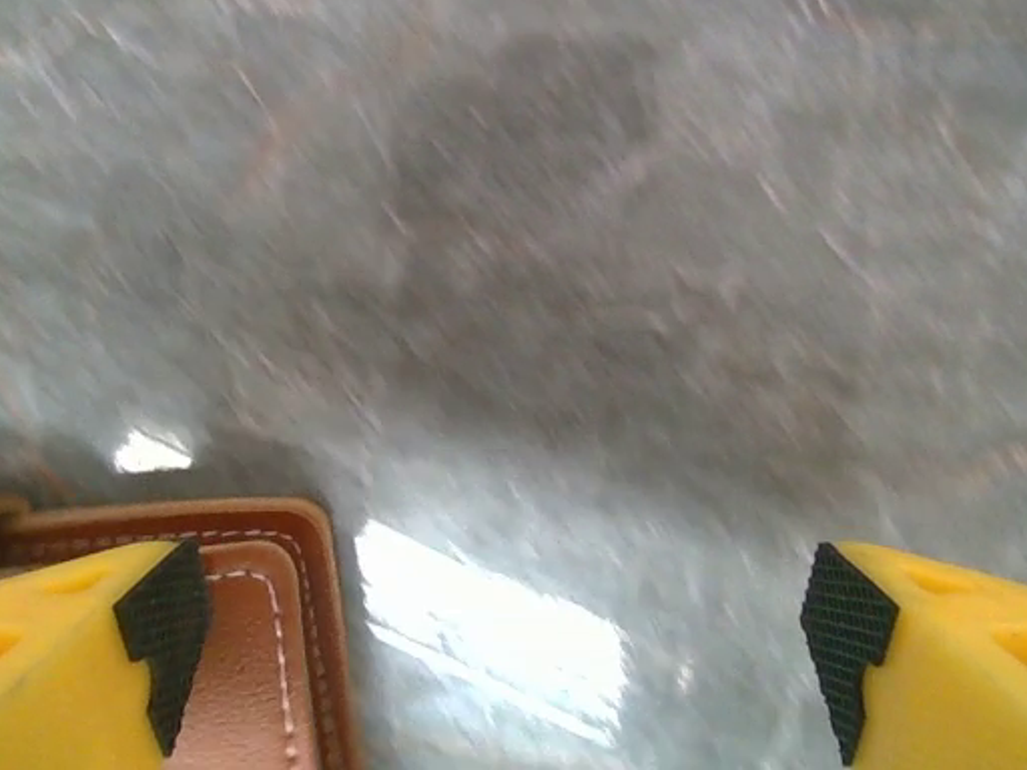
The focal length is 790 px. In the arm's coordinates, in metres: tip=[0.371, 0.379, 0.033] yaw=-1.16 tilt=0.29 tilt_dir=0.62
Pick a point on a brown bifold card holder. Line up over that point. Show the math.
Brown bifold card holder: at (267, 704)
Going straight down, the gripper lands at: (510, 522)
Offset right in the image ≈ -0.030 m
Offset up in the image ≈ -0.020 m
Image right, in the arm's axes = (cos(yaw), sin(yaw)) = (cos(-1.16), sin(-1.16)) = (0.399, -0.917)
Image up, in the arm's axes = (-sin(yaw), cos(yaw)) = (0.917, 0.399)
Move = offset right * image right + offset up * image up = -0.030 * (0.399, -0.917) + (-0.020) * (0.917, 0.399) = (-0.030, 0.020) m
New position = tip + move = (0.371, 0.379) + (-0.030, 0.020) = (0.341, 0.399) m
Length of the move = sqrt((-0.030)^2 + 0.020^2) = 0.036 m
Lined up before moving (within 0.02 m)? 0.036 >= 0.02, so no
